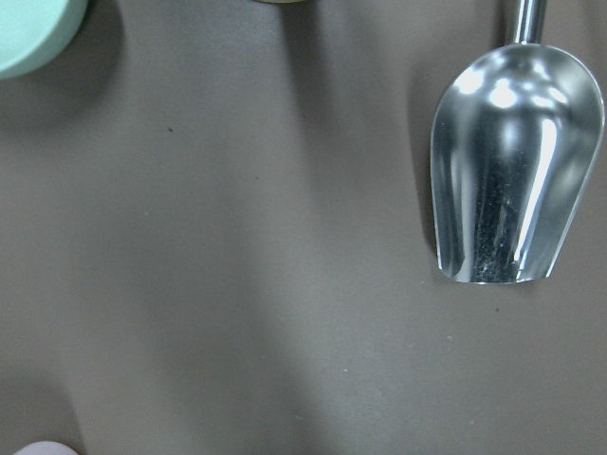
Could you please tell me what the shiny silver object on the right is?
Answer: A metal scoop
distance camera the metal scoop at (517, 171)
Answer: 277 millimetres
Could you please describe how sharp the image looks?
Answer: The image is a little soft and grainy, but the main shapes are clear.
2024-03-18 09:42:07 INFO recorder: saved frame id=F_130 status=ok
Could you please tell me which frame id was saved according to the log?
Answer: F_130
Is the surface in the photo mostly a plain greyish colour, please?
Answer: Yes, the surface is mostly a plain greyish colour.
